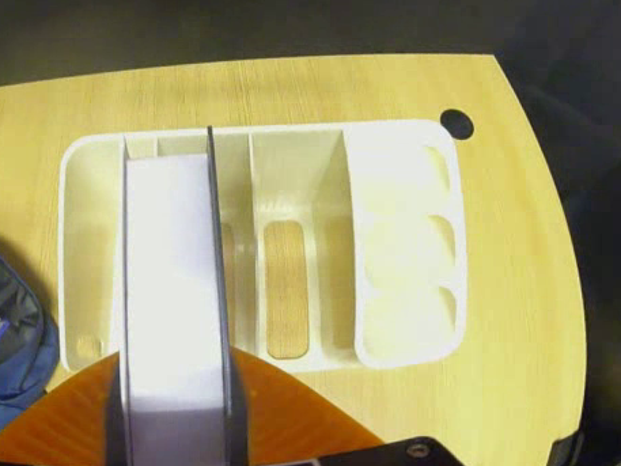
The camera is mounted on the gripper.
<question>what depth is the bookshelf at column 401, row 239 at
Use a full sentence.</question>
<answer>The bookshelf at column 401, row 239 appears at a camera distance of 0.374 metres.</answer>
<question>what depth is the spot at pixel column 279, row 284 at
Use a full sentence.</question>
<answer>The spot at pixel column 279, row 284 appears at a camera distance of 0.495 metres.</answer>
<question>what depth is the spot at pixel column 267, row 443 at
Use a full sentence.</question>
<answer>The spot at pixel column 267, row 443 appears at a camera distance of 0.095 metres.</answer>
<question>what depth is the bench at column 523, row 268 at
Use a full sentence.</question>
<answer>The bench at column 523, row 268 appears at a camera distance of 0.572 metres.</answer>
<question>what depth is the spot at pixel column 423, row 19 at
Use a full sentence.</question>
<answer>The spot at pixel column 423, row 19 appears at a camera distance of 0.515 metres.</answer>
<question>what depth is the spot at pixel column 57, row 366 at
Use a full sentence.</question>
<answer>The spot at pixel column 57, row 366 appears at a camera distance of 0.430 metres.</answer>
